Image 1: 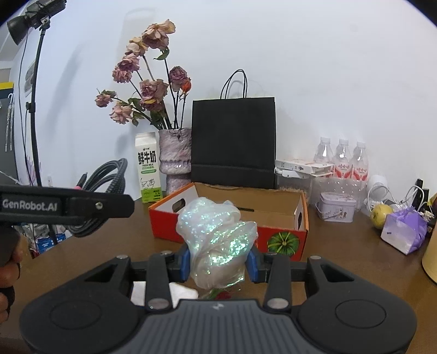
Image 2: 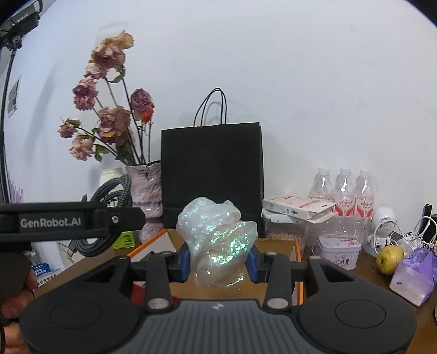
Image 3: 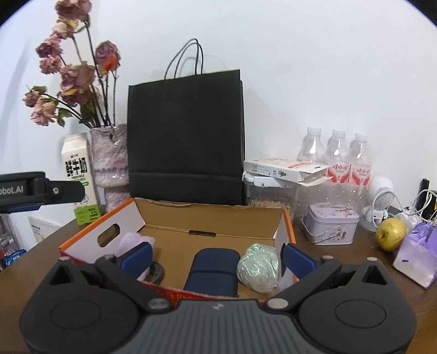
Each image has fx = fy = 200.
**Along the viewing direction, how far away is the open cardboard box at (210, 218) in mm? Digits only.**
405

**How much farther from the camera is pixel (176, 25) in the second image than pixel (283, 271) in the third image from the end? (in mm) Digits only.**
409

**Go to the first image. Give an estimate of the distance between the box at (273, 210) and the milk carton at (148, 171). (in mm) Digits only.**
413

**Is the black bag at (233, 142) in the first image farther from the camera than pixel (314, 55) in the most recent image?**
yes

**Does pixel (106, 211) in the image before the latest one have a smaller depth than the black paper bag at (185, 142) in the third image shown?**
yes

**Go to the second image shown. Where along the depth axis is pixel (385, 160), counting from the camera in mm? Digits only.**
418

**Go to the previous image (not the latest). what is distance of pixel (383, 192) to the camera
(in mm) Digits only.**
439

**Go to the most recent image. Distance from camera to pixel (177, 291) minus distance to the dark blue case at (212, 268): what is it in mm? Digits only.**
-94

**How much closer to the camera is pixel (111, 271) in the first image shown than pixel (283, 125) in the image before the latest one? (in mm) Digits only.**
415

